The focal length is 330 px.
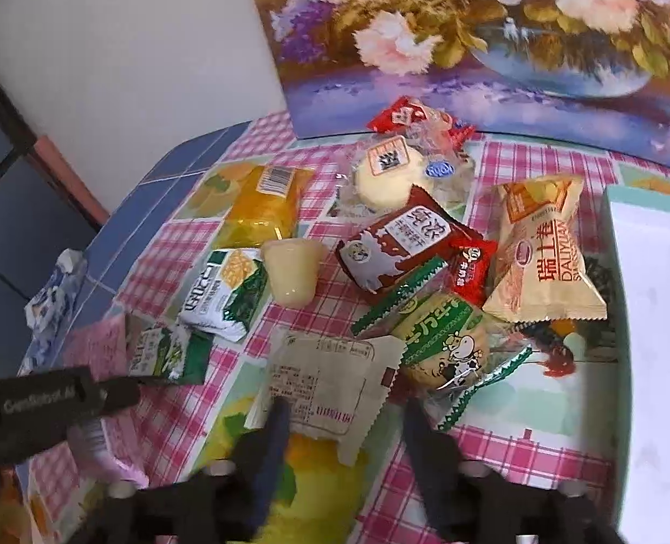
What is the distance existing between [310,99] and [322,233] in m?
0.197

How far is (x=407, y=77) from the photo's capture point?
0.937 feet

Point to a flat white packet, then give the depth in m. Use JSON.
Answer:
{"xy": [331, 385], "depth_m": 0.156}

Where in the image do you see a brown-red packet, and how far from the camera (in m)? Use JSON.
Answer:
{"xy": [396, 250], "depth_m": 0.193}

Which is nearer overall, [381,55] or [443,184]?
[443,184]

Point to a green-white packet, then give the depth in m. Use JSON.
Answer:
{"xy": [223, 293], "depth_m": 0.226}

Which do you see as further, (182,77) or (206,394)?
(182,77)

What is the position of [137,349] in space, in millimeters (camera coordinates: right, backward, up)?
(-162, -232, -58)

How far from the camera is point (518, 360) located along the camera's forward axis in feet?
0.463

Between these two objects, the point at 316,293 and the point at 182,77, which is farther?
the point at 182,77

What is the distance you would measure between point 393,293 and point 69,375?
16.6 cm

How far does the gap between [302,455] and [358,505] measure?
42 millimetres

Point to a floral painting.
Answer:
(499, 17)

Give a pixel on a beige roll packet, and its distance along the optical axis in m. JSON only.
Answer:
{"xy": [543, 256], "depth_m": 0.143}

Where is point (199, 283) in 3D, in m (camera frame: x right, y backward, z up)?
(-0.105, -0.243, -0.007)

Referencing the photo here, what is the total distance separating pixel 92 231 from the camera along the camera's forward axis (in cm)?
121.2

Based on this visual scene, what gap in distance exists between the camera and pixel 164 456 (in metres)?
0.187

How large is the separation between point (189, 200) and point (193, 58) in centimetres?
31.0

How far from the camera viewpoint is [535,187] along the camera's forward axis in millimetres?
166

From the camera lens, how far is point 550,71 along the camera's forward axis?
0.206 metres

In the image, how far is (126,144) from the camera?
783mm

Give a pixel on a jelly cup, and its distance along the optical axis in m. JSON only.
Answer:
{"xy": [291, 269], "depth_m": 0.209}

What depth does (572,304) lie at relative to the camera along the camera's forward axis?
13.2cm
